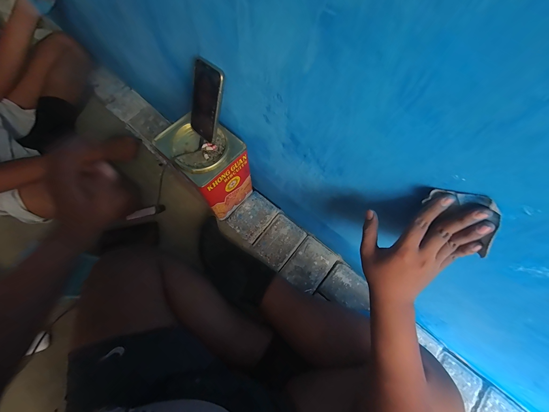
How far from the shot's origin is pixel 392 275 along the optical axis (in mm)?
320

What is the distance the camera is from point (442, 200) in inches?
10.53

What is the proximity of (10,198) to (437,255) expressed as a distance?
37.08 inches

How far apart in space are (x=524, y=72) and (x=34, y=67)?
1.149 m

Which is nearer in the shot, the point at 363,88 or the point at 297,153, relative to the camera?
the point at 363,88

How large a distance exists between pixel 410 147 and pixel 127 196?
71.9 centimetres

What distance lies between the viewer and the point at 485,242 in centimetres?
27.4

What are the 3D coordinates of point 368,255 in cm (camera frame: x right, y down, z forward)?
(14.0, 7.3, 34.5)

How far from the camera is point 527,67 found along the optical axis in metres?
0.155

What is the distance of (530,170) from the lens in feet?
0.649

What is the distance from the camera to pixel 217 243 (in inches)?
26.01

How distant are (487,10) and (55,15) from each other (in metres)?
1.058

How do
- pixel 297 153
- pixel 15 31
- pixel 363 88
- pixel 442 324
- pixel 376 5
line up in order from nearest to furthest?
pixel 376 5 < pixel 363 88 < pixel 297 153 < pixel 442 324 < pixel 15 31

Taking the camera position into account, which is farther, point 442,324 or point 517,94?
point 442,324

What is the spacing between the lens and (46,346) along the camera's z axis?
22.76 inches

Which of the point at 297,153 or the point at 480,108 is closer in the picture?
the point at 480,108

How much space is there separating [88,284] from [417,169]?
2.110ft

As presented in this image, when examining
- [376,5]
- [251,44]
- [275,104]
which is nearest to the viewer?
[376,5]

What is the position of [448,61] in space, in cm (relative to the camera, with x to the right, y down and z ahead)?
(13.7, -11.3, 18.3)

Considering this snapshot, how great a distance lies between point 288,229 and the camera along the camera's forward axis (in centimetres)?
69.0

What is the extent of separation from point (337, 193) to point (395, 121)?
0.654 feet

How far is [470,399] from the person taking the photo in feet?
1.803

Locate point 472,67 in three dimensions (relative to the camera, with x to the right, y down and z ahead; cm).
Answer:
(14.9, -10.4, 17.5)
